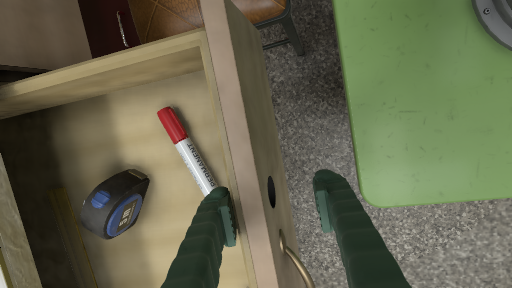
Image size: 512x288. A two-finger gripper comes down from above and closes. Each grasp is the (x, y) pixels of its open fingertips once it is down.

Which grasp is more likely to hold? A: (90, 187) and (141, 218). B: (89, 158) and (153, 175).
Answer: A

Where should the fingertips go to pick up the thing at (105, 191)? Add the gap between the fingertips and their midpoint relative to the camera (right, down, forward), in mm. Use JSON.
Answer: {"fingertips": [[88, 187], [144, 225]], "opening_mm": 83, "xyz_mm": [-164, 72, 308]}

